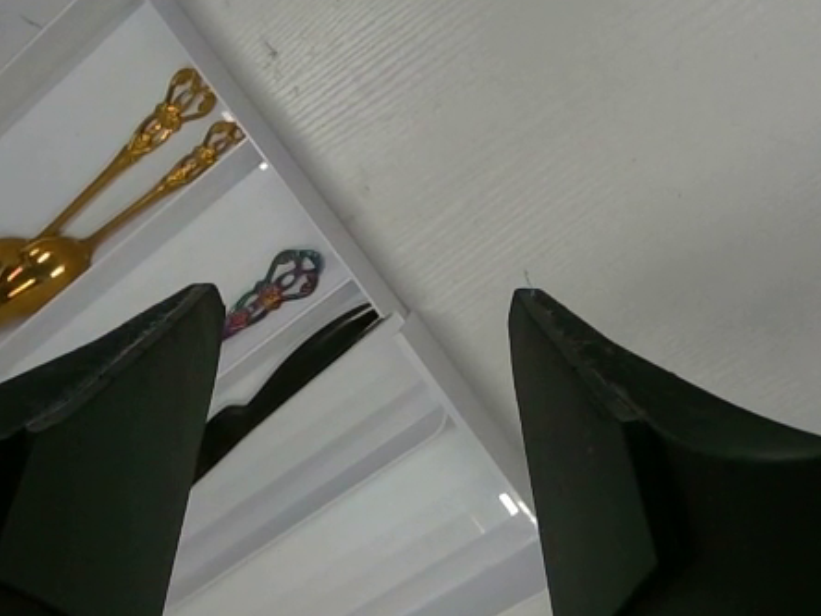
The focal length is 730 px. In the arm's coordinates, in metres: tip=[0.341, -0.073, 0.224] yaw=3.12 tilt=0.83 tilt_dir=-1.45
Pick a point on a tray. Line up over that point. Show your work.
Tray: pixel (10, 71)
Where the gripper would land: (446, 230)
Gap right in the image ~ -0.225 m
Gap up in the image ~ 0.080 m
Image right, in the arm's axes = (cos(yaw), sin(yaw)) = (cos(3.12), sin(3.12)) = (-1.000, 0.022)
Image up, in the arm's axes = (-sin(yaw), cos(yaw)) = (-0.022, -1.000)
Move = gap right * image right + gap up * image up = -0.225 * (-1.000, 0.022) + 0.080 * (-0.022, -1.000) = (0.223, -0.085) m
Target = tip + move = (0.341, -0.073) + (0.223, -0.085) = (0.564, -0.158) m
Length of the move = sqrt(0.223**2 + (-0.085)**2) = 0.239 m
Lined up already (within 0.02 m)? 0.239 >= 0.02, so no
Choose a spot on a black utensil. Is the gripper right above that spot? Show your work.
Black utensil: pixel (289, 369)
Where the gripper would land: (446, 230)
Gap right in the image ~ -0.078 m
Gap up in the image ~ -0.072 m
Image right, in the arm's axes = (cos(yaw), sin(yaw)) = (cos(3.12), sin(3.12)) = (-1.000, 0.022)
Image up, in the arm's axes = (-sin(yaw), cos(yaw)) = (-0.022, -1.000)
Move = gap right * image right + gap up * image up = -0.078 * (-1.000, 0.022) + (-0.072) * (-0.022, -1.000) = (0.080, 0.070) m
Target = tip + move = (0.341, -0.073) + (0.080, 0.070) = (0.421, -0.003) m
Length of the move = sqrt(0.080**2 + 0.070**2) = 0.106 m
Lined up (within 0.02 m)? 0.106 >= 0.02, so no
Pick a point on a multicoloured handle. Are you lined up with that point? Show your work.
Multicoloured handle: pixel (276, 285)
Where the gripper would land: (446, 230)
Gap right in the image ~ -0.085 m
Gap up in the image ~ -0.030 m
Image right, in the arm's axes = (cos(yaw), sin(yaw)) = (cos(3.12), sin(3.12)) = (-1.000, 0.022)
Image up, in the arm's axes = (-sin(yaw), cos(yaw)) = (-0.022, -1.000)
Move = gap right * image right + gap up * image up = -0.085 * (-1.000, 0.022) + (-0.030) * (-0.022, -1.000) = (0.086, 0.028) m
Target = tip + move = (0.341, -0.073) + (0.086, 0.028) = (0.427, -0.045) m
Length of the move = sqrt(0.086**2 + 0.028**2) = 0.090 m
Lined up (within 0.02 m)? 0.090 >= 0.02, so no
